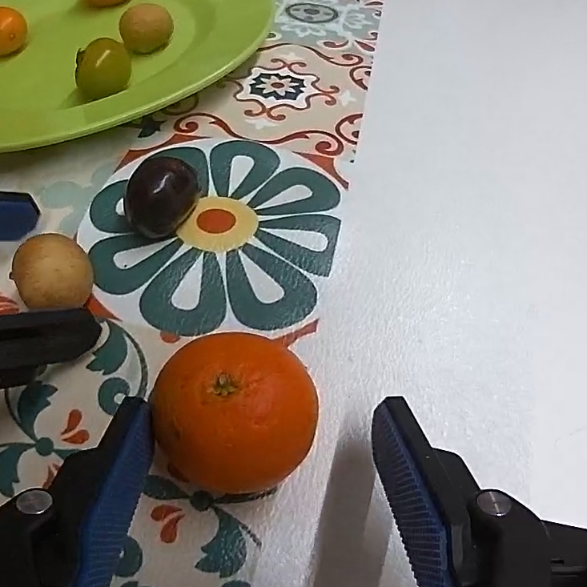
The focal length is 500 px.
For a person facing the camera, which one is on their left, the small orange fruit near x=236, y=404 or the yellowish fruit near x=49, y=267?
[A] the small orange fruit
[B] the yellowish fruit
[A] the small orange fruit

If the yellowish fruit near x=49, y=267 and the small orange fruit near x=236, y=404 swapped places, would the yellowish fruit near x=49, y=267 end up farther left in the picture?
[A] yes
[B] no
[B] no

